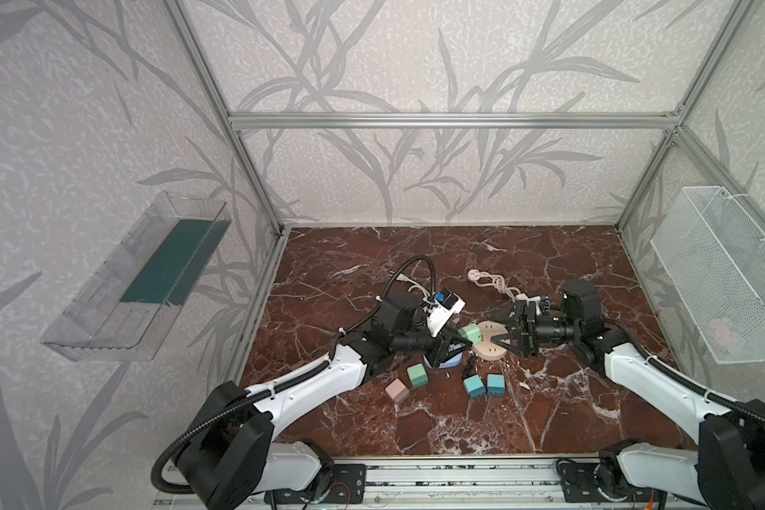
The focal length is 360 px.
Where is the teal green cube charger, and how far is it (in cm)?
(495, 382), 87.8 cm
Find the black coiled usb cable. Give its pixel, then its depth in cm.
(470, 369), 90.7 cm
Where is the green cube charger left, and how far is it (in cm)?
(419, 377), 87.8 cm
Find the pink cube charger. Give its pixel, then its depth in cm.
(396, 389), 85.9 cm
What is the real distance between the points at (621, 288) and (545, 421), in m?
0.481
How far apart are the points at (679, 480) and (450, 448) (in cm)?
43.5
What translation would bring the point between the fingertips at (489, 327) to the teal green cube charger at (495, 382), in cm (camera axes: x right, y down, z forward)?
2.9, 15.0, 9.6
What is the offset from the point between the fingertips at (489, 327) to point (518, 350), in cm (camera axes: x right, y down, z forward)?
5.6, 4.0, -2.9
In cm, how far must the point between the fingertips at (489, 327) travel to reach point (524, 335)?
8.3
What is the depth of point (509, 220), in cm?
128.0
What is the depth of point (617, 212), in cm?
125.0
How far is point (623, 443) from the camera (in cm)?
68.0
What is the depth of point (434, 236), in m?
1.223
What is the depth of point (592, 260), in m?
1.153
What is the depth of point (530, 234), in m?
1.227
